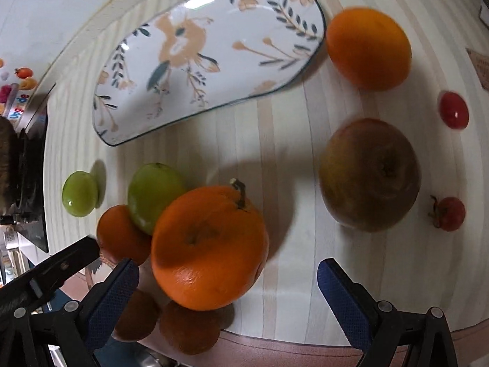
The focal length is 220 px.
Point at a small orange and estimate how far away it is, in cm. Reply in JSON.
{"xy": [210, 237], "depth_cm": 11.4}
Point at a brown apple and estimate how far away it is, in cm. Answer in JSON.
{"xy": [369, 174], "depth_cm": 8.8}
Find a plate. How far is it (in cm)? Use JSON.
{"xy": [241, 40], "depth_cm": 16.3}
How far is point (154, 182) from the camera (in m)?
0.16
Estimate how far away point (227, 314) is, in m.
0.19
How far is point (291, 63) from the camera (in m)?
0.14
